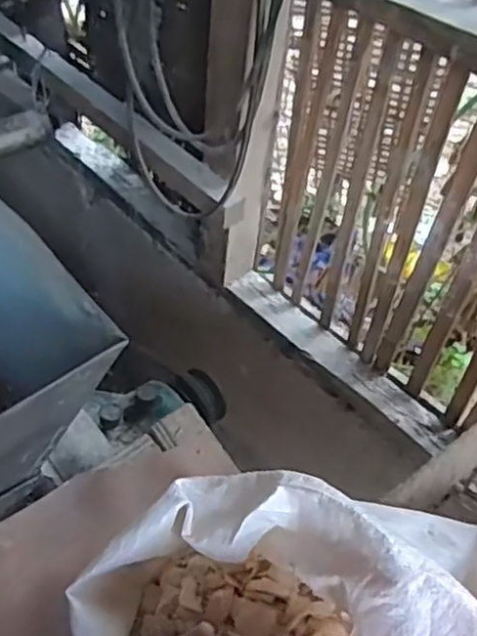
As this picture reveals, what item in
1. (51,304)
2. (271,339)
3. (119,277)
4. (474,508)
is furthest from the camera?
(119,277)

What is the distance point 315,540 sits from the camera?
1.528 feet

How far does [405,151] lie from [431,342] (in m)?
0.321

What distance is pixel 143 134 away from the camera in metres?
1.245

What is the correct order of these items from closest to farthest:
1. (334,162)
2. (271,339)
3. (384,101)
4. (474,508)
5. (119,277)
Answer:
(474,508) < (384,101) < (334,162) < (271,339) < (119,277)

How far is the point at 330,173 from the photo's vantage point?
1195 mm

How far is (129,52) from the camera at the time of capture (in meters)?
1.161

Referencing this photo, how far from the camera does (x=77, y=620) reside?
448mm

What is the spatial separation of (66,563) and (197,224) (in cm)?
95.0

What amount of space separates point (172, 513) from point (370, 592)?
0.155 metres

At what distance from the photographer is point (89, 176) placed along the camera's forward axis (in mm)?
1697

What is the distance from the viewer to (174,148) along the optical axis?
1258 mm

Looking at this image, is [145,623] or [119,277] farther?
[119,277]

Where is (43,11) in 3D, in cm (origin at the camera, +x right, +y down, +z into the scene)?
(-42.6, -64.8, 151.9)

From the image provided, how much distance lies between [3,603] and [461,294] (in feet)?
2.765

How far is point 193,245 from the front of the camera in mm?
1449

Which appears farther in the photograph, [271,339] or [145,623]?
[271,339]

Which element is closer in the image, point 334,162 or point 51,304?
point 51,304

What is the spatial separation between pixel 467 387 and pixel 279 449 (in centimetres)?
43.8

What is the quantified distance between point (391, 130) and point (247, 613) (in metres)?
0.780

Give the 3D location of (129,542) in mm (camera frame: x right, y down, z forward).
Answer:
(-81, 167, 479)

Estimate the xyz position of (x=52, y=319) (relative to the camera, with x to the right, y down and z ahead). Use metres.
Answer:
(-0.139, 0.003, 0.493)

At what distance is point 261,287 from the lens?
1.436 m
